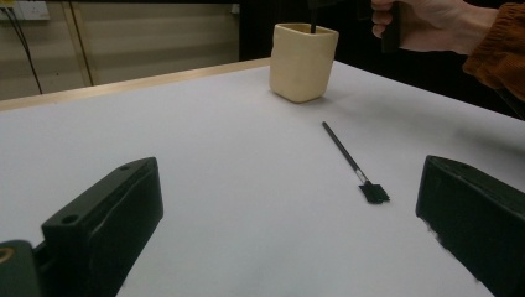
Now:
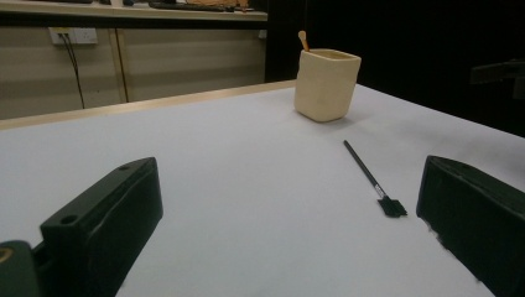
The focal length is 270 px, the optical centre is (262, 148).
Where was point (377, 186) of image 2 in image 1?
[358, 170]
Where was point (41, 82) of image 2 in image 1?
out of view
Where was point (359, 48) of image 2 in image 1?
[337, 22]
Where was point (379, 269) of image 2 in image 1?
[364, 263]
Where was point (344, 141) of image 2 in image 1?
[323, 123]
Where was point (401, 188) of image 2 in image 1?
[383, 172]
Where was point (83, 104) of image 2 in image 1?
[40, 89]
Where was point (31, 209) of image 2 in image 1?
out of view
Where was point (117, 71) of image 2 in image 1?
[76, 51]
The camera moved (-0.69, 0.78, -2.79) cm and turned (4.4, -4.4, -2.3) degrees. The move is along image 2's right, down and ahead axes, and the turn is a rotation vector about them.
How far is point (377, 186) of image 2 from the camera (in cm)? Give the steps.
Same point in image 1: (358, 170)
Lens distortion: small
Corrected for the turn = (358, 170) rotated by (-4.4, 4.4, 2.3) degrees = (382, 197)
Disparity in y = 197 - 186 = 11 px
Pixels from centre = 197 - 148 = 49 px
Depth = (focal length · move down - pixels from centre · move ahead) / disparity = (270 · 0.78 - 49 · (-2.79)) / 11 = (210.6 - (-136.71)) / 11 = 347.31 / 11 = 31.6 cm
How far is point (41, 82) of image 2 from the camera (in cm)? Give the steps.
Same point in image 1: out of view, so can't triangulate
Depth ≈ 118.4 cm
